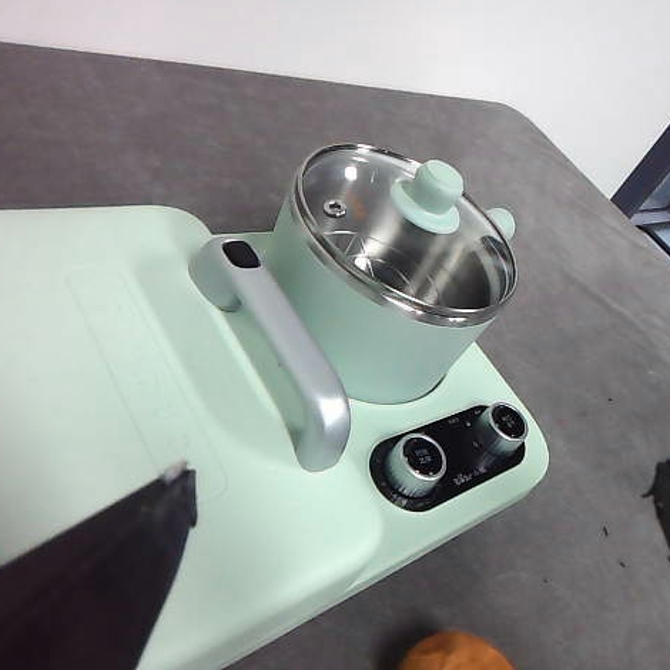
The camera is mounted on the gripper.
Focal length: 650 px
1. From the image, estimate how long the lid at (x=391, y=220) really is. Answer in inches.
6.1
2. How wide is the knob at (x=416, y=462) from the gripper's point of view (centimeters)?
3.9
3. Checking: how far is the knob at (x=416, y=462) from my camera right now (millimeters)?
391
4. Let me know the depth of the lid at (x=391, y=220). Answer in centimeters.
41.1
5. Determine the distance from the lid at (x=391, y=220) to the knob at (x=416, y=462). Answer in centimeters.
15.2
